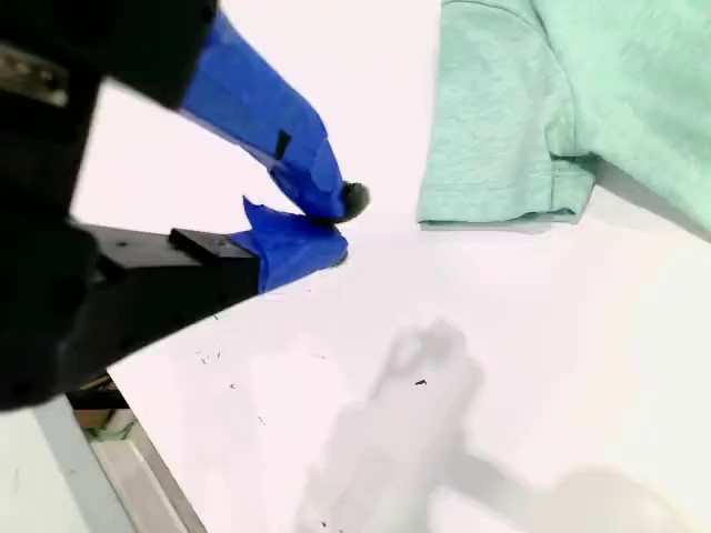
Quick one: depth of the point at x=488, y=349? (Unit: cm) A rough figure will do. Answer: Roughly 16 centimeters
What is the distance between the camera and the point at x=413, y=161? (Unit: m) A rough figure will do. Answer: Roughly 0.19 meters
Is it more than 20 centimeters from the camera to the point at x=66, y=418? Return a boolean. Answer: True
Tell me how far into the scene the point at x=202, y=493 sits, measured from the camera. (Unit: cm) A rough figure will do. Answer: Roughly 23 centimeters
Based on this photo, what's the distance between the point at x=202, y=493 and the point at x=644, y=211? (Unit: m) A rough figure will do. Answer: Roughly 0.24 meters
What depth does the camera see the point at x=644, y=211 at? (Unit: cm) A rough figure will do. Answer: Roughly 13 centimeters
